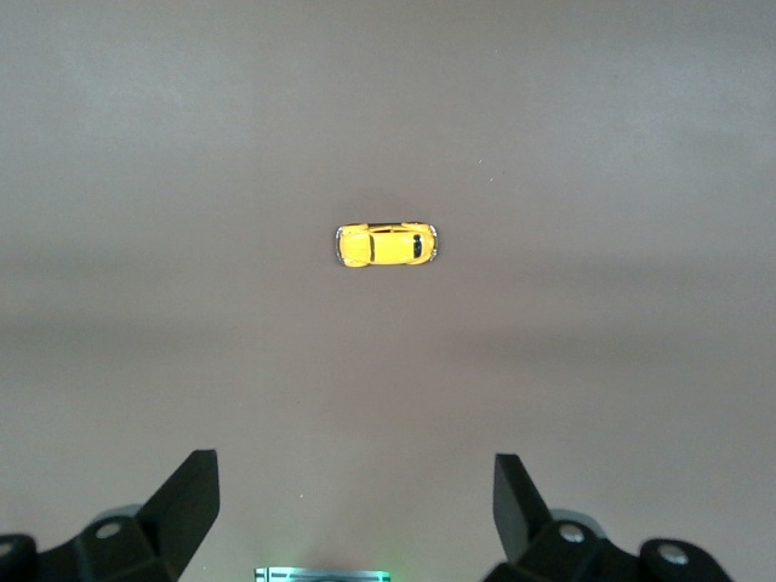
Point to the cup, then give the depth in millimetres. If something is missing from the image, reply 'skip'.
skip
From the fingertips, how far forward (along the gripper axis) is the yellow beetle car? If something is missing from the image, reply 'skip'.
356 mm
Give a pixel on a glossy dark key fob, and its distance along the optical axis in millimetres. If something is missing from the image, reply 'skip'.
skip
